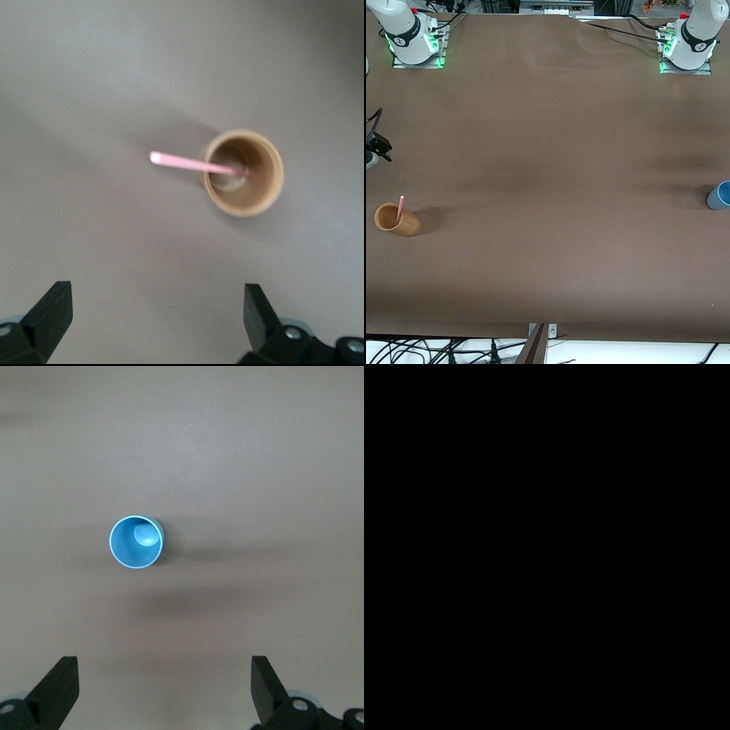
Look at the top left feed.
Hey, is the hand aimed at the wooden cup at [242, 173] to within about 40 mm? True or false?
False.
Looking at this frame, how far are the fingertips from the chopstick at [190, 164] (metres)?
Around 0.115 m.
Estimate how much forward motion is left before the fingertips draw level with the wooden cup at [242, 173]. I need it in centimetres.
Around 22.7 cm.
